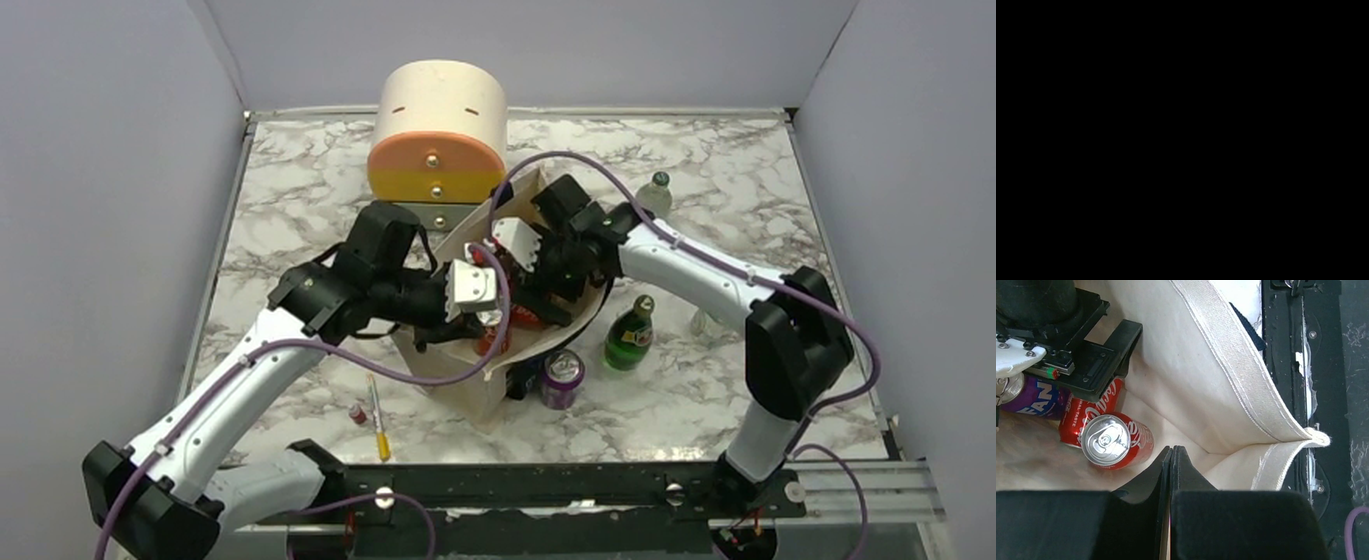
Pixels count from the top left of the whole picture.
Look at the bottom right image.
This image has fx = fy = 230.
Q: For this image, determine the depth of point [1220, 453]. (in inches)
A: 12.3 in
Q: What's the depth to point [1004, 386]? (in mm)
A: 253 mm
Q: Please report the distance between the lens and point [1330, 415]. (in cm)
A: 34.9 cm
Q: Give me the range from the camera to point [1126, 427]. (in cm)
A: 24.0 cm
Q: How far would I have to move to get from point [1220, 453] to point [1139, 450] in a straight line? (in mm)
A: 114 mm
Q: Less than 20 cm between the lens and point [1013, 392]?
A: no
